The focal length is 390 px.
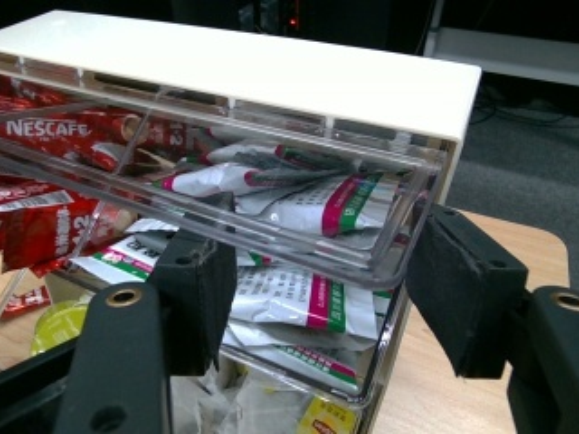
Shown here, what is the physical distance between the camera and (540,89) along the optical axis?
1.82m

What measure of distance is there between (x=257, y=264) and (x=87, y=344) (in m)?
0.11

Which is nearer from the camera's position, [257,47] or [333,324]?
[333,324]

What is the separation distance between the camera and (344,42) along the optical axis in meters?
1.62

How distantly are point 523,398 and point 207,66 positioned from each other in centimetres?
17.3

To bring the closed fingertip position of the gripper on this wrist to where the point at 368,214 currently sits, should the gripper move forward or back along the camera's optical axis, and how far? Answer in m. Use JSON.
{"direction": "forward", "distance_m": 0.040}

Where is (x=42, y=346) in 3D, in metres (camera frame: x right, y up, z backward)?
(-0.167, -0.087, -0.264)

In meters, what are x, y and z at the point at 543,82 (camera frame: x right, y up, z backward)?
(1.174, 0.623, -1.798)

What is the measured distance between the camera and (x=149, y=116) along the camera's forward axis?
20.7cm

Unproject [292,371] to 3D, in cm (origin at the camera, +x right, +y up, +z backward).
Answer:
(0.1, -5.4, -13.6)

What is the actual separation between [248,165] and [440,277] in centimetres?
10.5

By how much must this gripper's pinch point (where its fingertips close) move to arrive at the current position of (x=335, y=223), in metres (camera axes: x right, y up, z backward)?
(0.009, 0.004, -0.041)

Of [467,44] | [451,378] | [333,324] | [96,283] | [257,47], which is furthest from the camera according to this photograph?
[467,44]

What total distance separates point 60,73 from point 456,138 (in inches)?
7.86

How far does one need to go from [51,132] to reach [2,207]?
5.6 centimetres

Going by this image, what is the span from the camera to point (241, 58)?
18.9 centimetres

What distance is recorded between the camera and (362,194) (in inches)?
6.59

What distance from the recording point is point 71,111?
8.19 inches

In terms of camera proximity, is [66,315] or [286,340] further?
[66,315]

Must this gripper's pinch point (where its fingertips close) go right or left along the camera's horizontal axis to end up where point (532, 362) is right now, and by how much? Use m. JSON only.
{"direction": "right", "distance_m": 0.033}

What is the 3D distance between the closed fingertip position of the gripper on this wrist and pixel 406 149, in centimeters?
5.3

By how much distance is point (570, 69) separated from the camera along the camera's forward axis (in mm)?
1474

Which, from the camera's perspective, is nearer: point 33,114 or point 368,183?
point 368,183

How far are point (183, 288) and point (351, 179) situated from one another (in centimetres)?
11.9

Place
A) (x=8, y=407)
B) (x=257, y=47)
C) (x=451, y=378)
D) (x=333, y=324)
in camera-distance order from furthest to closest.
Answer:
(x=451, y=378) > (x=257, y=47) > (x=333, y=324) > (x=8, y=407)

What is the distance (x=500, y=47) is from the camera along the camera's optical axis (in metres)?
1.53

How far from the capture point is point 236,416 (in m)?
0.24
